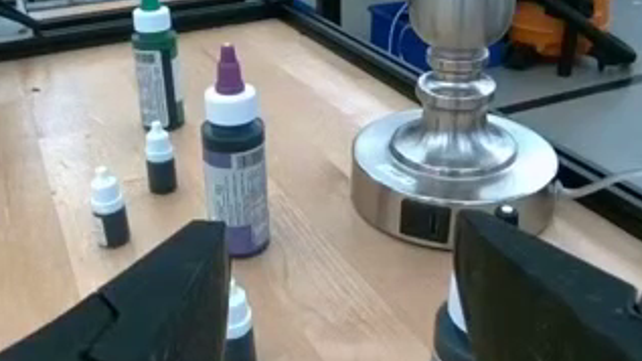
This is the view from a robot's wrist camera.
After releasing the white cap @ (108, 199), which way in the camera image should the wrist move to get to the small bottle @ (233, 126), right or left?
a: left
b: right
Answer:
b
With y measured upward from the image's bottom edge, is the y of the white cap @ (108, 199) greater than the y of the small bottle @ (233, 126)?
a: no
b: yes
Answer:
a
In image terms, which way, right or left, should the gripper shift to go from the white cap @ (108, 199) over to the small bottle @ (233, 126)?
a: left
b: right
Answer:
b
